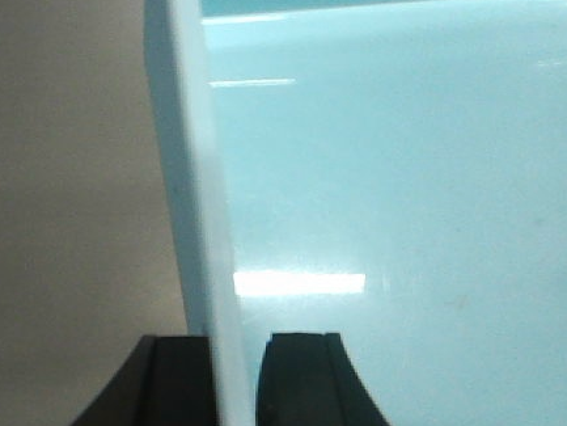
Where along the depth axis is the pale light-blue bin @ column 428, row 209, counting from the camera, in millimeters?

207 millimeters

